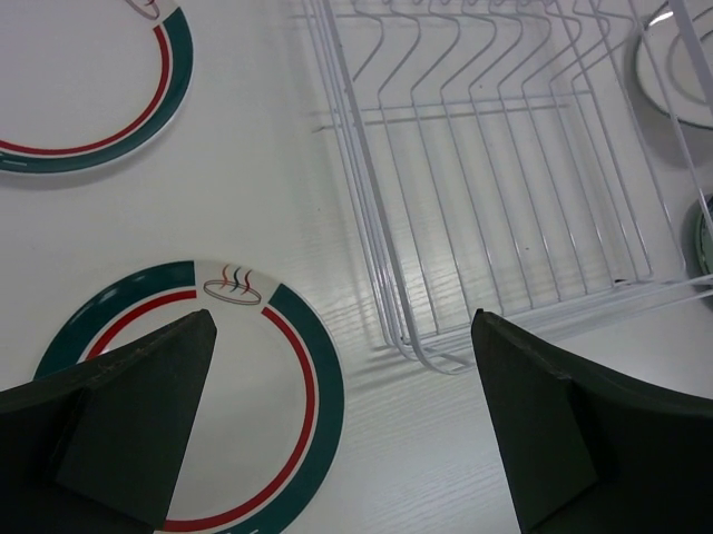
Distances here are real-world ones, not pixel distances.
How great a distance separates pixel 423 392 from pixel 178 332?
0.258 meters

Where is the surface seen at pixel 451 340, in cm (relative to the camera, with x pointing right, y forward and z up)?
(7.5, 36.0, -6.1)

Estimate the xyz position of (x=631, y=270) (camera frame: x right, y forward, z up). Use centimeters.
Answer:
(26.8, 42.9, -0.3)

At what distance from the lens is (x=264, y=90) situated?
0.364 m

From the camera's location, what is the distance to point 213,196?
1.097 feet

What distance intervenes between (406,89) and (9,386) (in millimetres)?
381

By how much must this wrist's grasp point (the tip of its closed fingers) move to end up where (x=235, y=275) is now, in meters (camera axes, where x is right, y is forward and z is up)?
(-0.086, 0.176, 0.013)

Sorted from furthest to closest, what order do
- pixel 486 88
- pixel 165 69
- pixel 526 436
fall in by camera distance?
pixel 486 88, pixel 165 69, pixel 526 436

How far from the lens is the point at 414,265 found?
367 mm

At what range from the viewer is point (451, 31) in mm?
433

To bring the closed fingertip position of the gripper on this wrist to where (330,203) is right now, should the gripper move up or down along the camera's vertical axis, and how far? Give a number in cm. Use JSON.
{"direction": "up", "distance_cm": 7.1}

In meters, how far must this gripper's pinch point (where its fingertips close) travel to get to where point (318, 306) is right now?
0.191

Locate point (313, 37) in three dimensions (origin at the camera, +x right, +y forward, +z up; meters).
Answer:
(-0.042, 0.388, 0.206)

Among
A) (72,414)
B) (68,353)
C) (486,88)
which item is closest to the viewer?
(72,414)

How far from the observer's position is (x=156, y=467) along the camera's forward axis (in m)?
0.109

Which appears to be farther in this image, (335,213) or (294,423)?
(335,213)

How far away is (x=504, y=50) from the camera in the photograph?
0.446 m

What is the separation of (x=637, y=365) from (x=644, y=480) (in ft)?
1.354

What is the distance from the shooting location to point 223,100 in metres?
0.353

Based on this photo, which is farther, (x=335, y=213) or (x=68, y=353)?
(x=335, y=213)

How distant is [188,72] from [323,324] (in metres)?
0.221

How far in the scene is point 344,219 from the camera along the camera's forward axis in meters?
0.359

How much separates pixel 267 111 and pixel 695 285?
0.457 m

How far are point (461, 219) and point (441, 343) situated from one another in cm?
11.2

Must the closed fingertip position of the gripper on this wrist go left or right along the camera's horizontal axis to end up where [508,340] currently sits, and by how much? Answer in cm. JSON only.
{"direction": "right", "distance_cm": 4.6}

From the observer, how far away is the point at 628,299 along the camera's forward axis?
41.8cm

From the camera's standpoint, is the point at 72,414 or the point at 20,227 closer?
the point at 72,414
